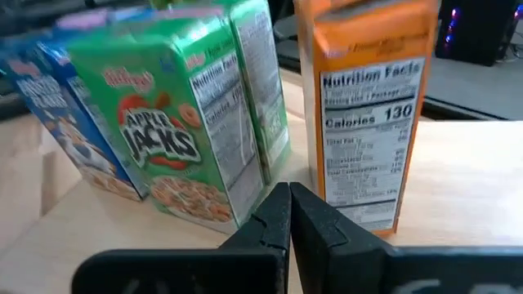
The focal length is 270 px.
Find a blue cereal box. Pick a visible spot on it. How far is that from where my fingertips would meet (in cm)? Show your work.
Where the fingertips would meet: at (292, 193), depth ≈ 10.9 cm
Blue cereal box: at (37, 66), depth ≈ 15.5 cm
Forward = object depth - fingertip depth = 15.5 - 10.9 = 4.6 cm
Right of the fingertips ≈ -14.6 cm
Down from the fingertips ≈ -6.7 cm
Straight-line distance = √(forward² + right² + down²) = √(4.6² + (-14.6)² + (-6.7)²) = 16.7 cm
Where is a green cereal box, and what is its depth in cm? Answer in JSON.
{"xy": [157, 66], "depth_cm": 11.0}
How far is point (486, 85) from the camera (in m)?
1.92
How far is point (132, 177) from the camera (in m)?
0.20
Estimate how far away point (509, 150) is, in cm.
19.4
